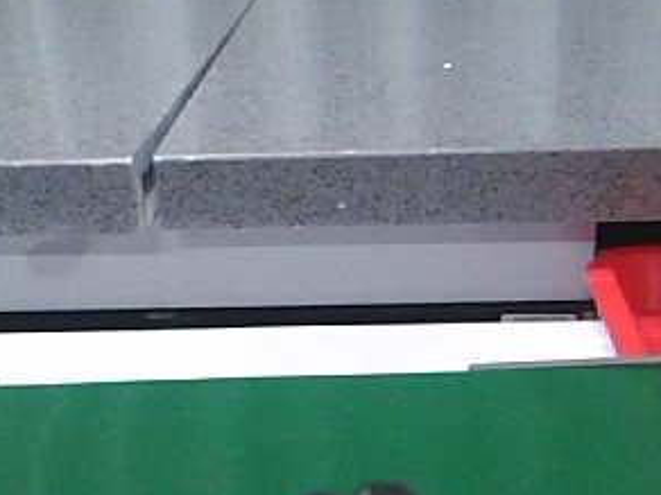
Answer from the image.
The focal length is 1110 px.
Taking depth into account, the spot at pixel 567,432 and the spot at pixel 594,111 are 266 mm apart.
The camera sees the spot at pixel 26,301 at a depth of 586 mm.
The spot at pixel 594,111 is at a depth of 575 mm.
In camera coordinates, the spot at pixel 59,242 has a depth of 564 mm.
